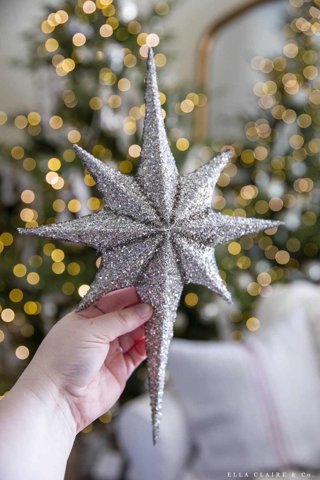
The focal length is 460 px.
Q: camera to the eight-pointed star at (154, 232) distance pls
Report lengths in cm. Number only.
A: 38.1
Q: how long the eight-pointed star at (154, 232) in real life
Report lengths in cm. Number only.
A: 33.0
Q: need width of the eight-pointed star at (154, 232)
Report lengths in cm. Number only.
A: 21.4
